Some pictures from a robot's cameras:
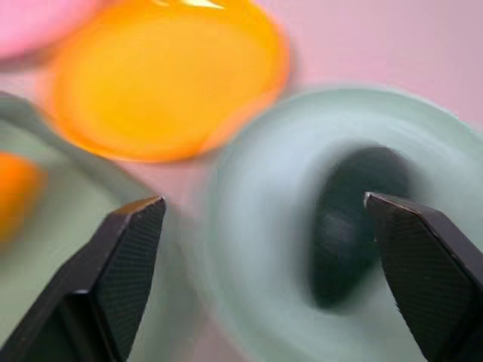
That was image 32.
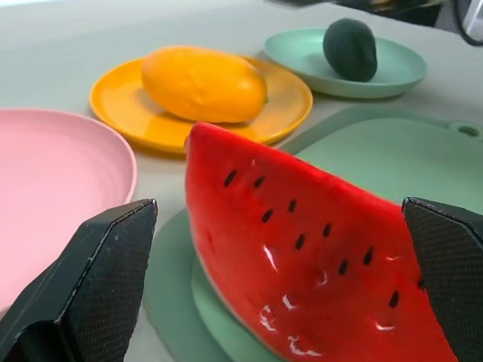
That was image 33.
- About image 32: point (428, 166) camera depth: 186 millimetres
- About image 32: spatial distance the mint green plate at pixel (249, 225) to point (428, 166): 118 millimetres
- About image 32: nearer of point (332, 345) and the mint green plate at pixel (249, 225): point (332, 345)
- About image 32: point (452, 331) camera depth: 63 millimetres
